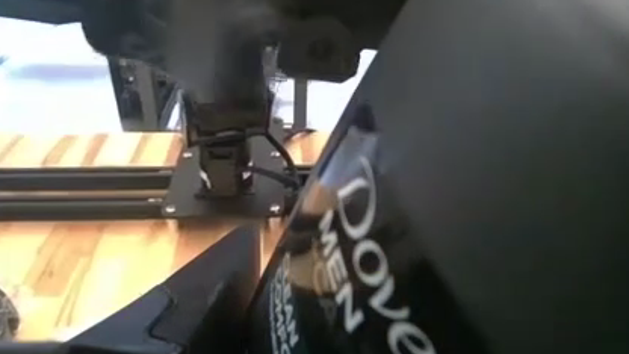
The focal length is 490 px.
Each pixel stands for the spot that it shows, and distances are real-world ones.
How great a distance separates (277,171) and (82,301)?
0.740 feet

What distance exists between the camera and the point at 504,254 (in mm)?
48

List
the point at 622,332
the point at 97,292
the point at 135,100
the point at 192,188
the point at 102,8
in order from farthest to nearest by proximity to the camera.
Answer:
1. the point at 135,100
2. the point at 192,188
3. the point at 97,292
4. the point at 102,8
5. the point at 622,332

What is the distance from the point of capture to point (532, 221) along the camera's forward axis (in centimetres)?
4.6

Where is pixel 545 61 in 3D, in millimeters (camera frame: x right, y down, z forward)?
(22, -11, 46)

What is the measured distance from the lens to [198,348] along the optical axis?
0.06 m

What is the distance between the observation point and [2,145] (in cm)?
62.5

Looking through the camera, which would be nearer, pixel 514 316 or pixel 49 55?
pixel 514 316

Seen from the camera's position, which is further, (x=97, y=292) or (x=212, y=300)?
(x=97, y=292)

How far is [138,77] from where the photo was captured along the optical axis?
84.05 inches

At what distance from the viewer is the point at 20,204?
509 mm

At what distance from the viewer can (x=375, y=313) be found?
0.188ft

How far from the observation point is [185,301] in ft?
0.23

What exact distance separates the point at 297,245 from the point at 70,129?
682 mm

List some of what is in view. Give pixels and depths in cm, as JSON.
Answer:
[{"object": "dark Dove container", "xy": [478, 186], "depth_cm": 4.9}]

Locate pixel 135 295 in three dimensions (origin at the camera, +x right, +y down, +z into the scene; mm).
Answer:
(-157, 104, 431)

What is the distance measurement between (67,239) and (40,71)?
111.08 inches

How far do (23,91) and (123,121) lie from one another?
76.1 cm
